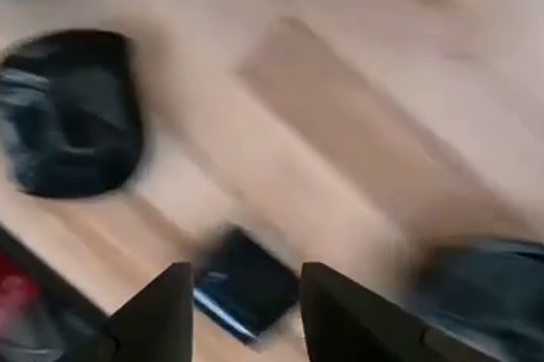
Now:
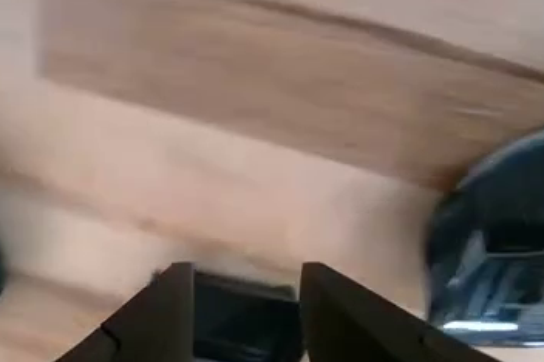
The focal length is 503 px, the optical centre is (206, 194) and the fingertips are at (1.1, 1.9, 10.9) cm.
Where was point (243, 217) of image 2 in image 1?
[299, 215]
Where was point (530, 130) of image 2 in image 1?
[495, 238]
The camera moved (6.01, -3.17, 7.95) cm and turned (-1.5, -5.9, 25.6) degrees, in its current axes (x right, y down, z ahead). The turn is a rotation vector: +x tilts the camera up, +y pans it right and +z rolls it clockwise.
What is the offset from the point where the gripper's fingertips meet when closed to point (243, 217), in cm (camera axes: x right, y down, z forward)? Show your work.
In image 1: (299, 215)
Lens distortion: small
With the camera's turn undone = (299, 215) rotated by (1.5, 5.9, -25.6) degrees = (349, 148)
Disparity in x = 349 - 243 = 106 px
Pixels from centre = 349 - 206 = 143 px
Depth = (focal length * move right - pixels from centre * move ahead) / disparity = (503 * 6.01 - 143 * 7.95) / 106 = (3023.03 - 1136.85) / 106 = 1886.18 / 106 = 17.8 cm
Right of the camera = (x - centre x) * depth / focal length = (243 - 206) * 17.8 / 503 = 1.3 cm
Down from the camera = (y - centre y) * depth / focal length = (217 - 194) * 17.8 / 503 = 0.8 cm
From the fingertips = (right, down, depth) - fingertips = (1.3, 0.8, 17.8) - (1.1, 1.9, 10.9) = (0.2, -1.1, 6.9) cm
Between the fingers? no
